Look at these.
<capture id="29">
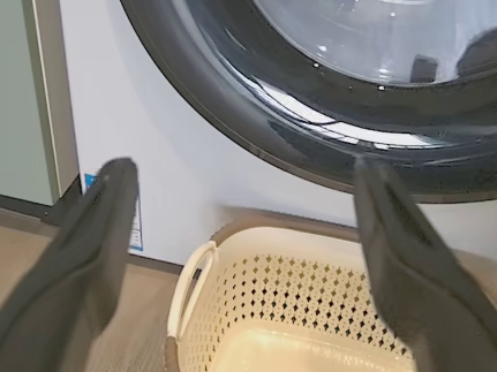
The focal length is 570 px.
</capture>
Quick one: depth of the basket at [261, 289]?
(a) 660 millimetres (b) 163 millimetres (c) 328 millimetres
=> a
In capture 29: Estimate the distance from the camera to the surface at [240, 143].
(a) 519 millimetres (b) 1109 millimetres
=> a
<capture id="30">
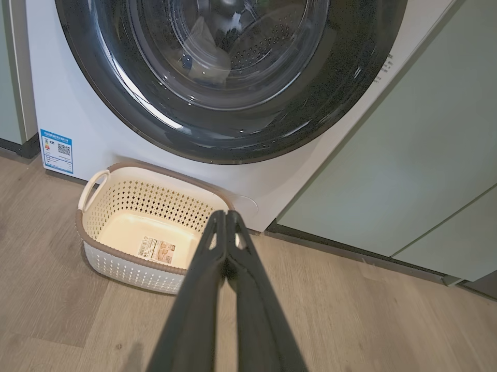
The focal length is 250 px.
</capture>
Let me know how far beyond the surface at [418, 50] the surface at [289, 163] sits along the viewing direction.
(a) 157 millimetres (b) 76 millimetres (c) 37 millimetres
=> a
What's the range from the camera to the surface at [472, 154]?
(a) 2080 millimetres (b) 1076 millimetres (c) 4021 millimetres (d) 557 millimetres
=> d
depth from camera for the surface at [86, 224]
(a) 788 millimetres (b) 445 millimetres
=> b
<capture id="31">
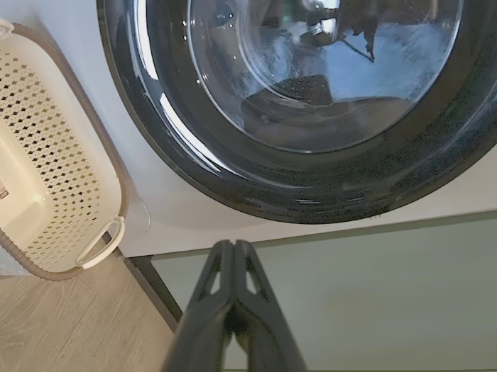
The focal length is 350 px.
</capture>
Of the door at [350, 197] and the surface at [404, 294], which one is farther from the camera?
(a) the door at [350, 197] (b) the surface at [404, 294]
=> b
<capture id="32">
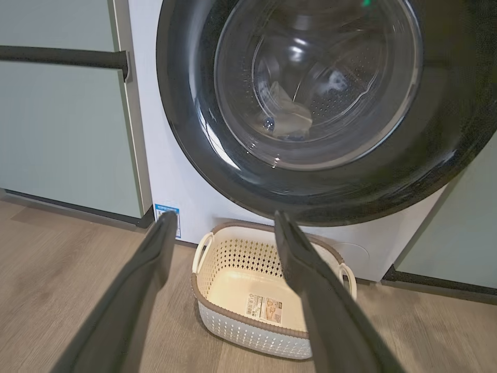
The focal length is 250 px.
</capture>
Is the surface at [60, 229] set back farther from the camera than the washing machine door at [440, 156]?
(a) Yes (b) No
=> a
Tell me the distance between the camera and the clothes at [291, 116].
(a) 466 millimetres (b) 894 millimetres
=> a
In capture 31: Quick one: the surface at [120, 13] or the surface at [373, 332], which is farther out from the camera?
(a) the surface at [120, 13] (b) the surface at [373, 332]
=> b
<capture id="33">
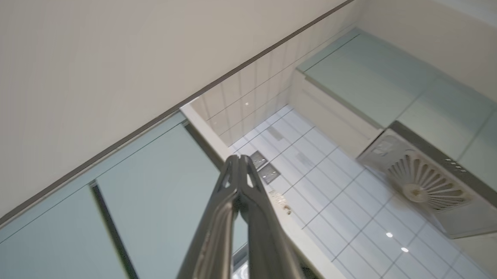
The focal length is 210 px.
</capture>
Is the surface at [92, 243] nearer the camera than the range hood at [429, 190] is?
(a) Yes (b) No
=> a
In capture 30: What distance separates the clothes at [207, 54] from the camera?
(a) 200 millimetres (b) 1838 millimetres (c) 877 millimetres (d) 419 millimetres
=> d
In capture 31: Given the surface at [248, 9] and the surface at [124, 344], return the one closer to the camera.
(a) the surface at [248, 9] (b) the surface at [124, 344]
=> a
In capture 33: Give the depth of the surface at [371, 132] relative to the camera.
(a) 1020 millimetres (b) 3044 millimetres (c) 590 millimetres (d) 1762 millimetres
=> a
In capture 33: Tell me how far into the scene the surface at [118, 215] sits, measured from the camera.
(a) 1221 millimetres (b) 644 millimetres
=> b
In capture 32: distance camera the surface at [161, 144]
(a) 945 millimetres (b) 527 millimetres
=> b
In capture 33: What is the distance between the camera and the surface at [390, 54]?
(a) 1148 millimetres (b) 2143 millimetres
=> a
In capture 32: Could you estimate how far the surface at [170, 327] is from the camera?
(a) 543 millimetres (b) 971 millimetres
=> a
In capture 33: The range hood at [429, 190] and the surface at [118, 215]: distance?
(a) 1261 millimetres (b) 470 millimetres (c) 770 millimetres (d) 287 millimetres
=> a
